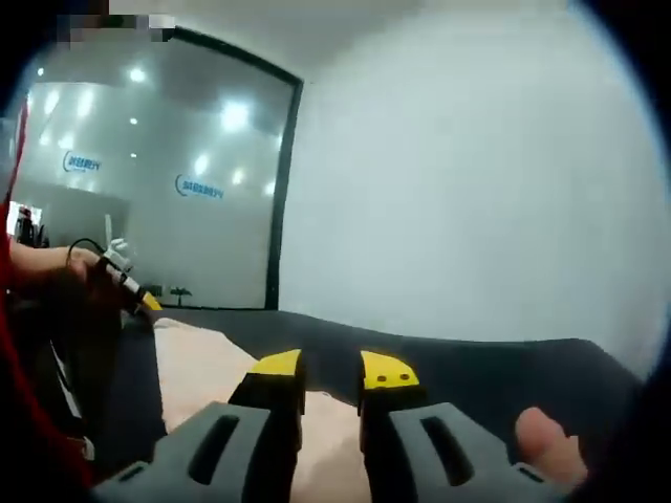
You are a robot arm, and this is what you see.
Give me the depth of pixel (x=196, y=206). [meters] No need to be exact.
Approx. 0.86 m
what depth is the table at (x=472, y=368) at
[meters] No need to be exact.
Approx. 0.29 m
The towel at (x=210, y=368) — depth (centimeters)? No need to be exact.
Approx. 26 cm
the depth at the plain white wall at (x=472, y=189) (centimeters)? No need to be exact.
Approx. 53 cm
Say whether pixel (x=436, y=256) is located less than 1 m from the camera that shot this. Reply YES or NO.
YES
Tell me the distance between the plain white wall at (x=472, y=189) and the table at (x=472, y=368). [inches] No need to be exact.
Approx. 19 in
